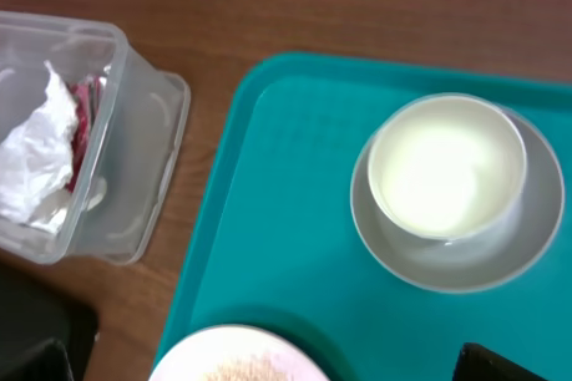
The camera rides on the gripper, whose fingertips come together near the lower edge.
(1) how far from the white tissue are the gripper tips right now
In cm, please. Number only.
Solution: 38.3
(2) How much should the claw move across and up or down to aim at the small white cup (cm)? Number only. Use signs: + is right and down.
Solution: (+9.8, -1.3)
(3) Fingertips to the teal tray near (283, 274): how far (cm)? Number only.
Solution: 23.5
(4) Along the gripper's pointing direction, would the small white cup lie beyond a 27 centimetres advance? Return a boolean.
Solution: false
